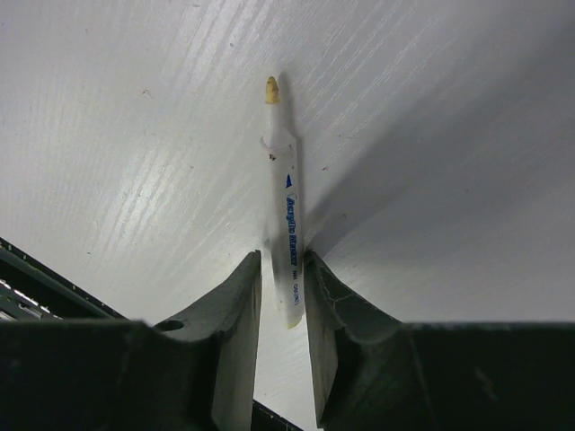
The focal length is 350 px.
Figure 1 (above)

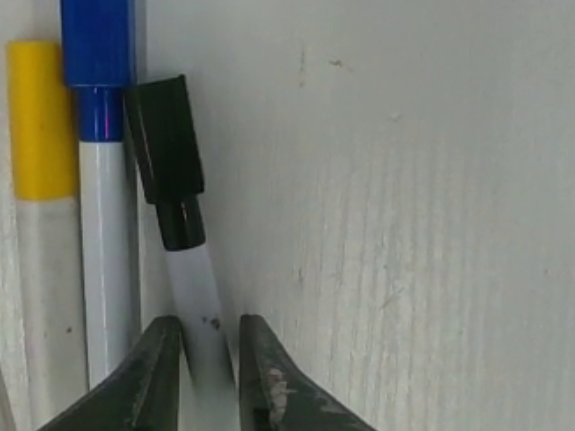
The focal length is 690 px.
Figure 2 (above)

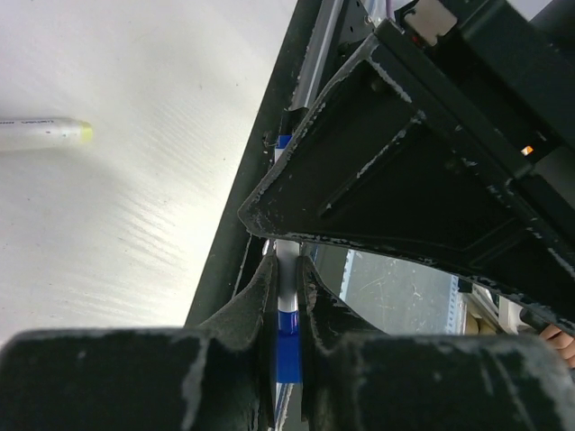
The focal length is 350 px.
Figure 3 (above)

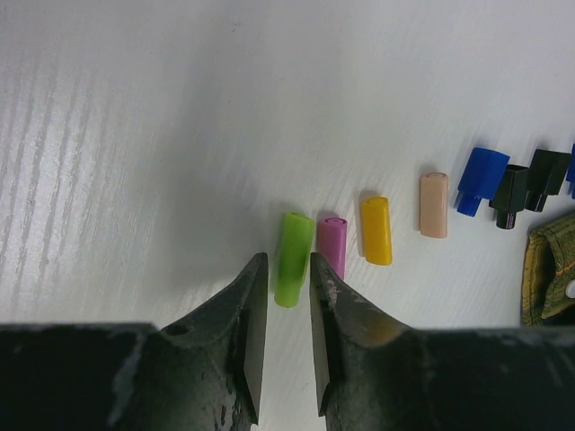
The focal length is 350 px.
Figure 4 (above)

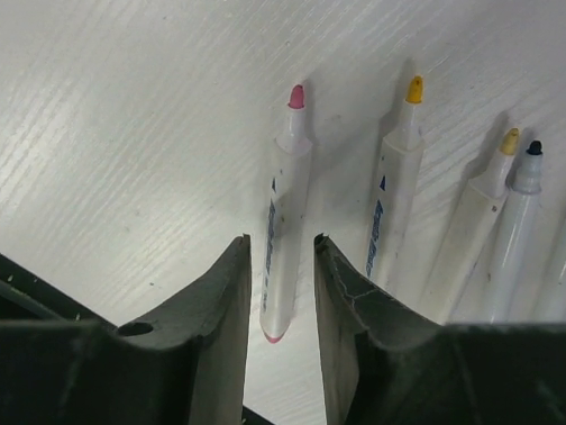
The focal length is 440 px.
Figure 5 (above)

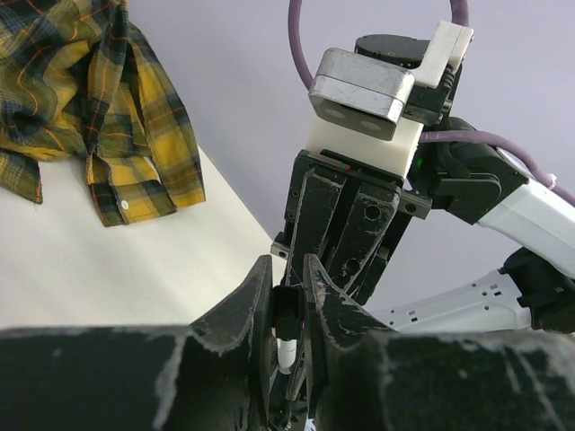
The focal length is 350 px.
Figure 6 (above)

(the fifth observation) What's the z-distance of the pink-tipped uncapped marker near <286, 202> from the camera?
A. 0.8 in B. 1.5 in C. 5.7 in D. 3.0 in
C
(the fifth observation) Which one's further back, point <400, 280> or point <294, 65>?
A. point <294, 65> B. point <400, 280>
B
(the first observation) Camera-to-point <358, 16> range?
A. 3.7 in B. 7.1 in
A
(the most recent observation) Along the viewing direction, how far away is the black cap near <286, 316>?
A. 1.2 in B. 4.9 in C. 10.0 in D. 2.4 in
B
